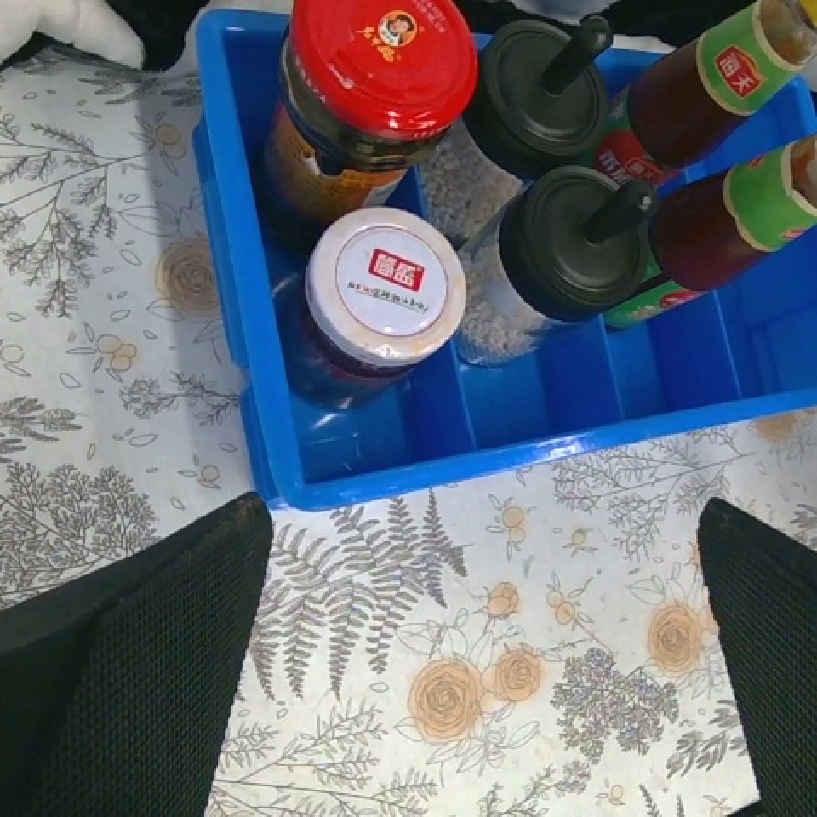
Q1. I need to know which of the blue plastic tray and the red-lidded jar located at (380, 58) is farther from the camera.
A1. the blue plastic tray

Q2. how far away is the white-lidded jar located at (385, 290) from the camera in this shot
A rough figure will do. Spell it out.
A2. twenty-eight centimetres

Q3. the white-lidded jar located at (385, 290) how wide
A rough figure will do. Spell it out.
A3. six centimetres

